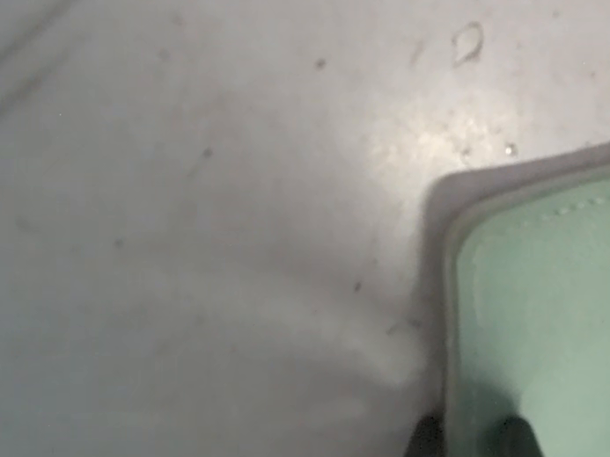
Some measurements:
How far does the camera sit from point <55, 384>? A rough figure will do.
Approximately 8 cm
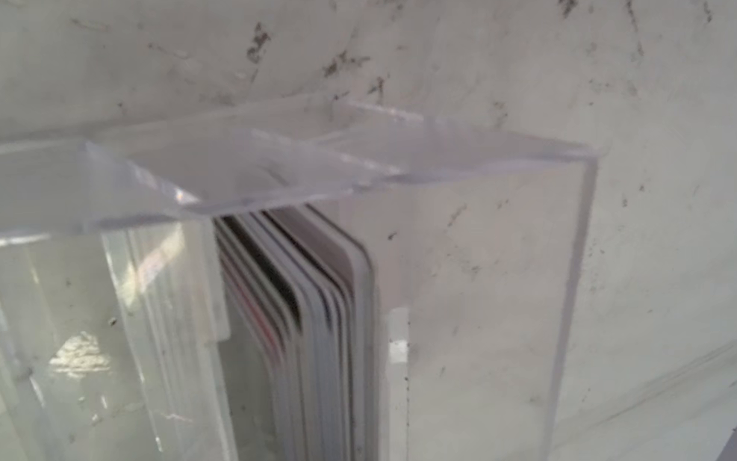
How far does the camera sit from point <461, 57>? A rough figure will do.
Approximately 15 cm
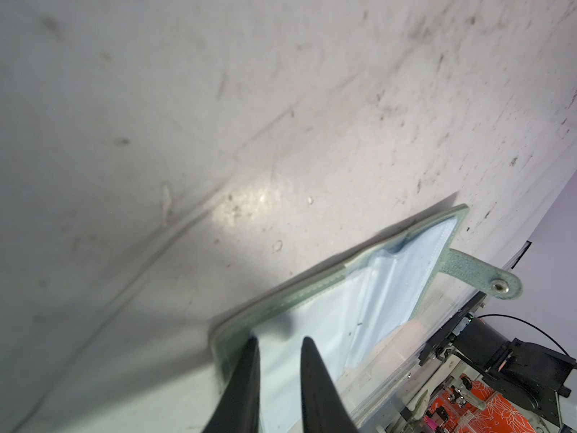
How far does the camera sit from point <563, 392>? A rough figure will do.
Approximately 35 cm
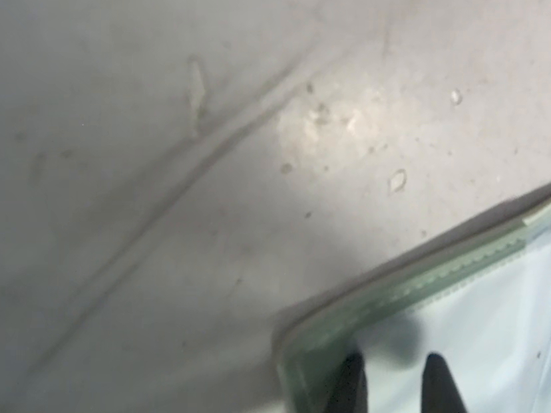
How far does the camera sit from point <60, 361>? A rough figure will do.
Approximately 7 cm
